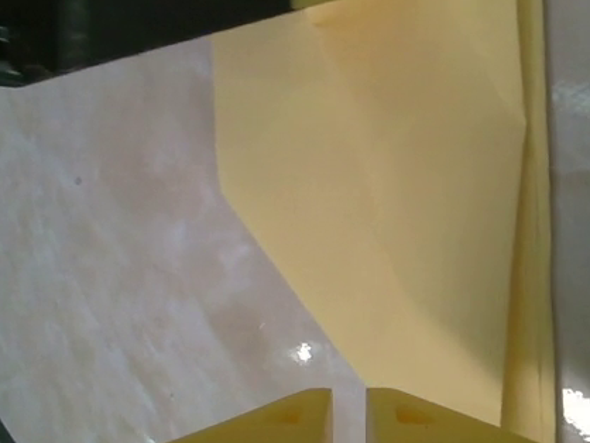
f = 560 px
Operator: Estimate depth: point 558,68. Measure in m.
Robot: 0.094 m
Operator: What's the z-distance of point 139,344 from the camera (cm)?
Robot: 21.2 cm
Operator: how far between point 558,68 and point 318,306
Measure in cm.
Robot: 8.1 cm
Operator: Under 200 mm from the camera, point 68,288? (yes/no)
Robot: no
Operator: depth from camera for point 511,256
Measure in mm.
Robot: 105 mm
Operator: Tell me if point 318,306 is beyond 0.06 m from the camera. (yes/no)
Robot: yes
